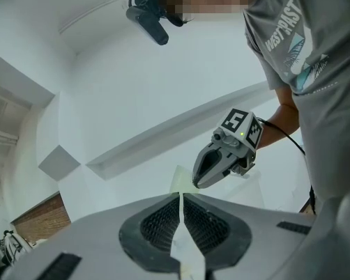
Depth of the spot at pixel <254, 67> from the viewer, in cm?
61.9 centimetres
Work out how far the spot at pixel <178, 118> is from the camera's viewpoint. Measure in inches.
26.6 inches
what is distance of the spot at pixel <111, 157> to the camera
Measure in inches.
30.7 inches
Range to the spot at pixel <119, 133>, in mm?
633 millimetres
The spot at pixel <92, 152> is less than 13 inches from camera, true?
No
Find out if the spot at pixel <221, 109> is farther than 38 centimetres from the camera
Yes
